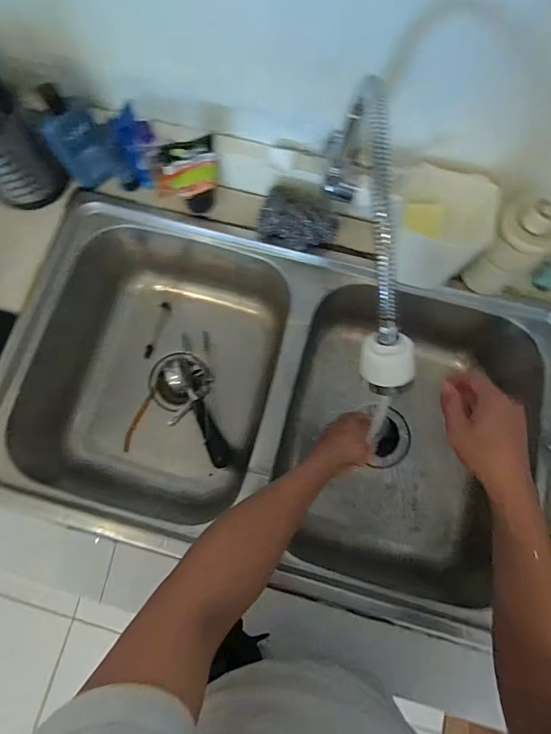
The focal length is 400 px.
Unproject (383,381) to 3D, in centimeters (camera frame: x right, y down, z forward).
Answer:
(10.0, 1.1, 37.4)

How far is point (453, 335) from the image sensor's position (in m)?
0.766

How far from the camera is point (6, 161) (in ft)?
1.742

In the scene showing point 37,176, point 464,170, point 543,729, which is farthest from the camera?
point 37,176

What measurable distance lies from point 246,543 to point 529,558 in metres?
0.252

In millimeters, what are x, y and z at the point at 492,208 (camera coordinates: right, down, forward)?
(276, -204, 506)

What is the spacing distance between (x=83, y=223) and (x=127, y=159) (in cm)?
12.3

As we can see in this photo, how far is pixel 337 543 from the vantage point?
0.678 meters

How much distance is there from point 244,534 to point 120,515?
26.5 centimetres

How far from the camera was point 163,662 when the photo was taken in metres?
0.305

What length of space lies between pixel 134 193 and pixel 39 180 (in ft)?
0.448

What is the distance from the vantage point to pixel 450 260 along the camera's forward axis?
0.521 metres

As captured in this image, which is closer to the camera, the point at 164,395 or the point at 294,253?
the point at 294,253

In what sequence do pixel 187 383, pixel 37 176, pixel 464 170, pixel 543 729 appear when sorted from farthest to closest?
1. pixel 187 383
2. pixel 37 176
3. pixel 464 170
4. pixel 543 729

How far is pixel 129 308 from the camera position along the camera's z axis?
730mm

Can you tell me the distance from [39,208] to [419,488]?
78.0 centimetres

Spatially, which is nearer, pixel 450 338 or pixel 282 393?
pixel 282 393

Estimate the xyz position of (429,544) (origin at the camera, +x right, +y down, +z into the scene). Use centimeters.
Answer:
(25.1, 28.8, 67.0)

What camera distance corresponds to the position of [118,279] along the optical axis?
2.300ft

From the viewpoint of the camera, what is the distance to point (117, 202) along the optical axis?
60.5 cm

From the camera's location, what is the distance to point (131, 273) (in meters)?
0.712

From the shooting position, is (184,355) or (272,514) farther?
(184,355)
